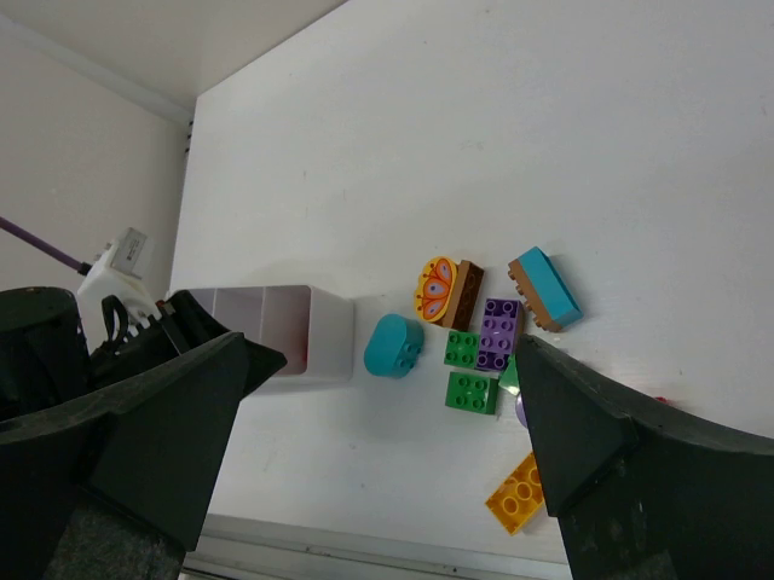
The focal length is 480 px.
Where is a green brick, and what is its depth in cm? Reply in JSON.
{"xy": [472, 393], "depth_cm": 41.0}
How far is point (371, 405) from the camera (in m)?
0.489
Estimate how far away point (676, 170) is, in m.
0.377
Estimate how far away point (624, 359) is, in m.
0.365
